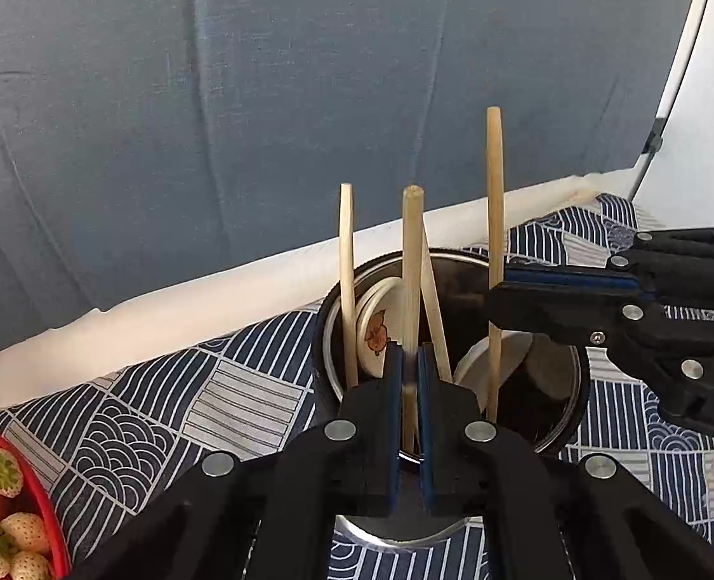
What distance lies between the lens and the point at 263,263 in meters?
0.383

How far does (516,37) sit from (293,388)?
0.389m

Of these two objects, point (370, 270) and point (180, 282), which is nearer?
point (370, 270)

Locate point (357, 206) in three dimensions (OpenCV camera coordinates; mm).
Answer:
(0, -83, 387)

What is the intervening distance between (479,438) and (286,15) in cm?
27.4

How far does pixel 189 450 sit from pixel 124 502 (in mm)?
69

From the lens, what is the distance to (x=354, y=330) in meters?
0.149

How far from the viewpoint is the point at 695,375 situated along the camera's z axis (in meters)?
0.069

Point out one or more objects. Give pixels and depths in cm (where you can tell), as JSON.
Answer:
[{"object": "blue patterned tablecloth", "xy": [165, 408], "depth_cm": 26.8}, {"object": "upright wooden chopstick", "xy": [412, 263]}, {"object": "round metal utensil holder", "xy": [559, 396], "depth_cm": 13.6}, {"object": "blue fabric backdrop", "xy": [279, 66], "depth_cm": 24.7}]

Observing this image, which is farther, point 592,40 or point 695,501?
point 592,40

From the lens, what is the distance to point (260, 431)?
0.268m

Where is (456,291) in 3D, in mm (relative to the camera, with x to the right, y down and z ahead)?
(47, 1, 180)

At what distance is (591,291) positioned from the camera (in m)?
0.108

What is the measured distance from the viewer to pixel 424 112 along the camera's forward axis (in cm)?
33.6

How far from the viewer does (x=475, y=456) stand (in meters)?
0.074

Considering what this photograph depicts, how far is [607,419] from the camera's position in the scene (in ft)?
0.915

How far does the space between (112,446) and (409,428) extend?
0.251 metres

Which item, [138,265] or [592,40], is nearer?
[138,265]
